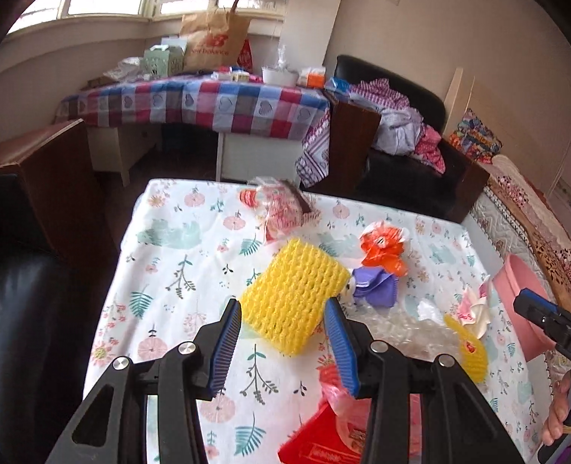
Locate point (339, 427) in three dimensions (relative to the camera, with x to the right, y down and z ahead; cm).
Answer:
(3.3, 11.9, 10.2)

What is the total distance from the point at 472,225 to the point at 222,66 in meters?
1.573

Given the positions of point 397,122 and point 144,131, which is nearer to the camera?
point 397,122

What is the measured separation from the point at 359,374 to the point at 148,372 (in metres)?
0.073

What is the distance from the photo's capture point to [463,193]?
0.940m

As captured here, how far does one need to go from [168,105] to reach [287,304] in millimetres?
935

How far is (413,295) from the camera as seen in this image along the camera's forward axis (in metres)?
0.227

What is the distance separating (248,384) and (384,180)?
942mm

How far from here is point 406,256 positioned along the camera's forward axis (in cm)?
27.1

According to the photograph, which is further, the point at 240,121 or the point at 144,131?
the point at 144,131

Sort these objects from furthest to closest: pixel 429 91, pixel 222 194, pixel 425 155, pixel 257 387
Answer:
1. pixel 429 91
2. pixel 425 155
3. pixel 222 194
4. pixel 257 387

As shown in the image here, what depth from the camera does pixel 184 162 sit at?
123.6 centimetres

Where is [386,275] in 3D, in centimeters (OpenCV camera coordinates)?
(9.7, 4.1, 20.5)

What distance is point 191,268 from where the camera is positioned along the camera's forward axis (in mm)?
195

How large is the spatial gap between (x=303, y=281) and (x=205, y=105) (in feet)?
2.764

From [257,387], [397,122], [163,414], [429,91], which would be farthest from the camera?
[429,91]

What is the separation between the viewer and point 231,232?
23.7cm

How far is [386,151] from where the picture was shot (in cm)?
92.7

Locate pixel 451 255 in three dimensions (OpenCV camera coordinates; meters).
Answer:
(0.262, 0.033, 0.299)

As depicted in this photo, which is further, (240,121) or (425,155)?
(425,155)

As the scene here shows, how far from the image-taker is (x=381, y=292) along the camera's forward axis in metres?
0.197

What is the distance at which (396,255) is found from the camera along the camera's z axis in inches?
8.76

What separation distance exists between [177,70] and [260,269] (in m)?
1.192
